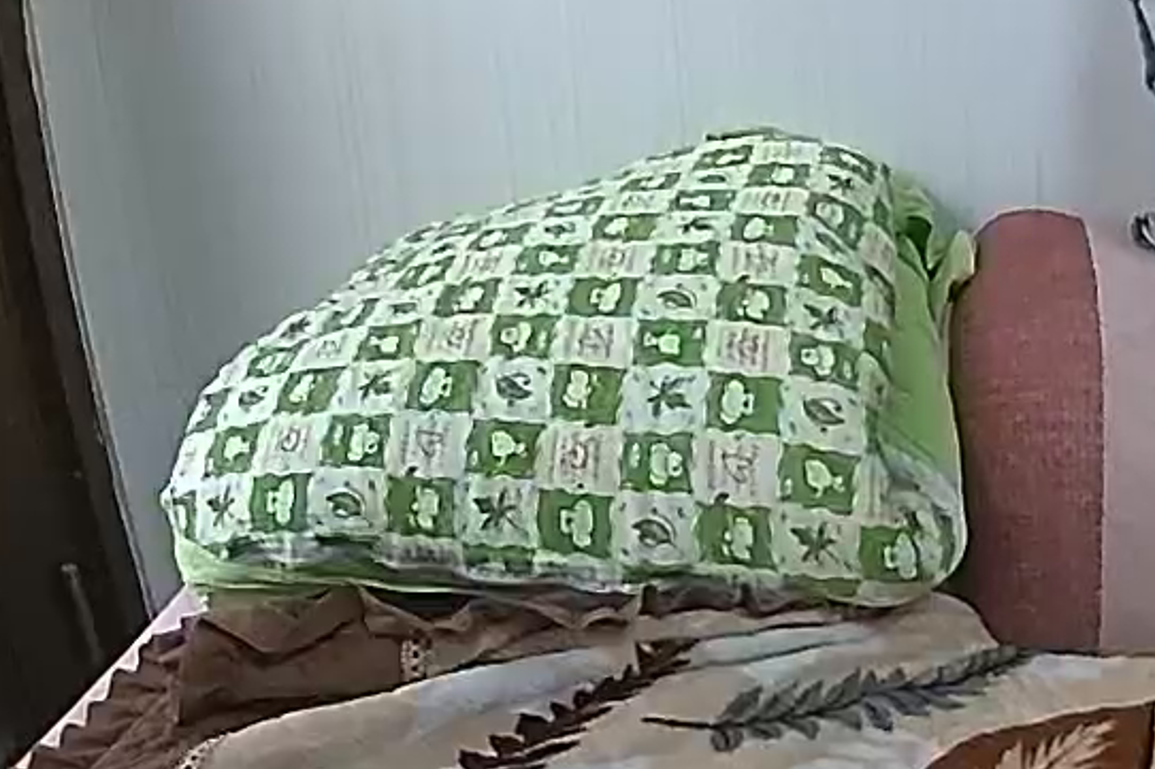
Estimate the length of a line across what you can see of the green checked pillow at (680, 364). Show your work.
True size ≈ 49.0 cm
Opposite edges: (241, 353), (946, 372)
Apparent size = √((946 − 241)² + (372 − 353)²) = 705 px
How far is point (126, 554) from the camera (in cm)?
130.3
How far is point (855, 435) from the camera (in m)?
0.753
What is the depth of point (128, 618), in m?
1.320
